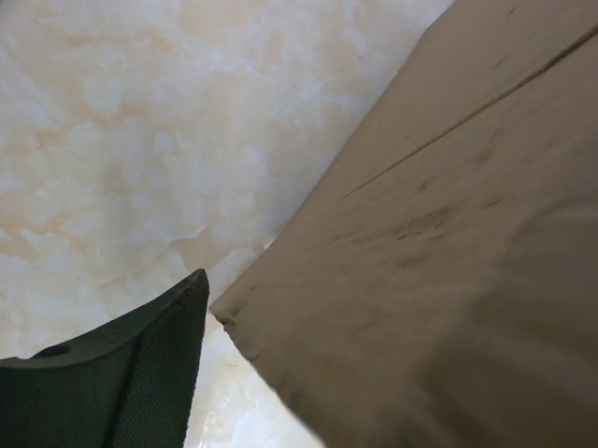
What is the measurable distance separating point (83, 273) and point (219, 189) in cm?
10.4

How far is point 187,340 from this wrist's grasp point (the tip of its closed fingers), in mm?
53

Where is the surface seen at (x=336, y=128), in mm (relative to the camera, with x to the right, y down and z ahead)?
(29, -75, 316)

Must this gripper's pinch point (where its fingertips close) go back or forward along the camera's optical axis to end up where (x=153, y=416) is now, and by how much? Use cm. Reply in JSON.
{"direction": "back", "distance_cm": 6.9}

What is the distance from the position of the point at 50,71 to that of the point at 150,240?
0.436 feet

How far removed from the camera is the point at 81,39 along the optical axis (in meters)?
0.276

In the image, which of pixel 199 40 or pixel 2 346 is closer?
pixel 2 346

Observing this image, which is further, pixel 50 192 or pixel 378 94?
pixel 378 94

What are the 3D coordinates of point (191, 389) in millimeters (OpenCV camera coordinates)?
(-28, 43, 105)

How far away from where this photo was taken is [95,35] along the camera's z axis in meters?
0.279

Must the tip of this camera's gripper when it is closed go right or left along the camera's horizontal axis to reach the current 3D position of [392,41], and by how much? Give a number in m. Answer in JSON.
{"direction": "right", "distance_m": 0.080}

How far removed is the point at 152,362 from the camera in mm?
80

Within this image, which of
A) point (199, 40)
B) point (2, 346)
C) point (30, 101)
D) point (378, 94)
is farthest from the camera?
point (378, 94)

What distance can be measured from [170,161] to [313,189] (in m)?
0.105

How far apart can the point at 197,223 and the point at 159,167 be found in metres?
0.047

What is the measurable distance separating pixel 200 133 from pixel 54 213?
0.358ft

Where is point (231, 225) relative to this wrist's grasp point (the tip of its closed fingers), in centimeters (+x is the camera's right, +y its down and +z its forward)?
(-4.7, -1.8, 13.6)

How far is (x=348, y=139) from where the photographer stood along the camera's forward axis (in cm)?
31.6

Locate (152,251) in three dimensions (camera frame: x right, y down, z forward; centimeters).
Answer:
(-9.8, 1.8, 27.0)

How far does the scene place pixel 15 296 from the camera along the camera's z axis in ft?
0.805

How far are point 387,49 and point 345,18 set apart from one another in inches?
1.70

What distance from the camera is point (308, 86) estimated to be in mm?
315

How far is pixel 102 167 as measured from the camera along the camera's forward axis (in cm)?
26.8

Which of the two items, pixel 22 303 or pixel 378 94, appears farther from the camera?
pixel 378 94

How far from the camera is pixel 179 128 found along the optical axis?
28.5cm

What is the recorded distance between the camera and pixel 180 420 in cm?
9.9

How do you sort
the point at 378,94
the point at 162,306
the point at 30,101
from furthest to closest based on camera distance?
1. the point at 378,94
2. the point at 30,101
3. the point at 162,306
